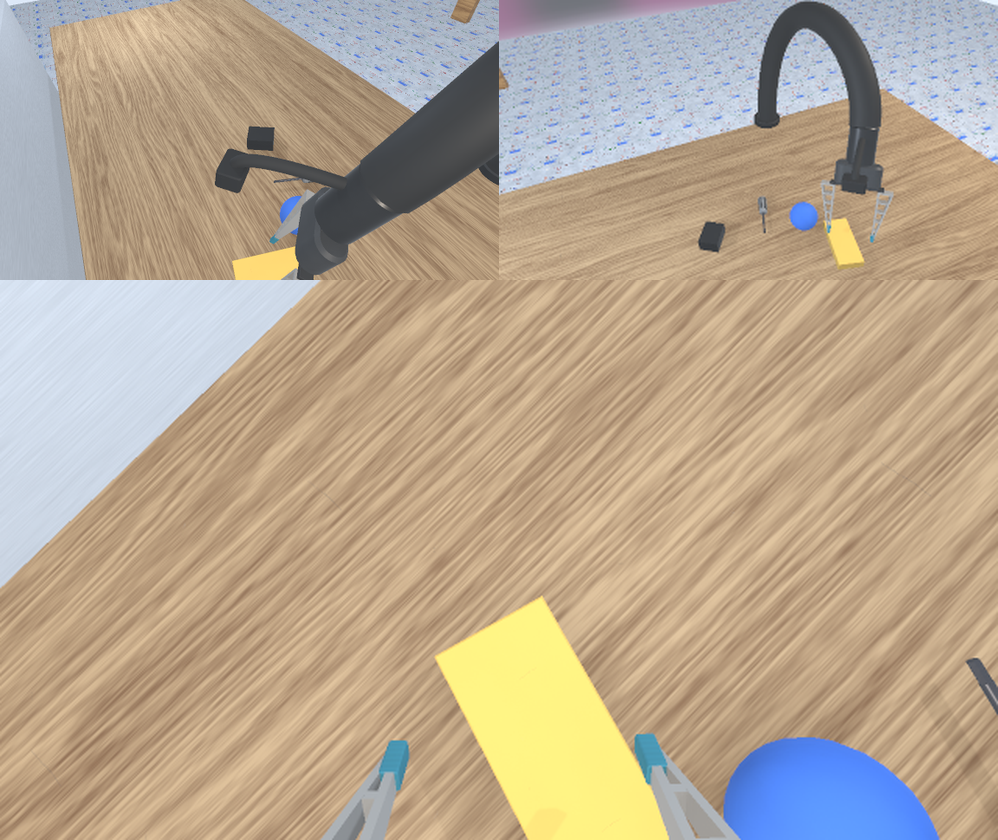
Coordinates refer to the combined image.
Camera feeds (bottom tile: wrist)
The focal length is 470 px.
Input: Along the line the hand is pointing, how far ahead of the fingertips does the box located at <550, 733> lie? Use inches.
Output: 0.9 in
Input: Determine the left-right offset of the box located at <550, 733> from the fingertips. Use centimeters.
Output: right 1.3 cm
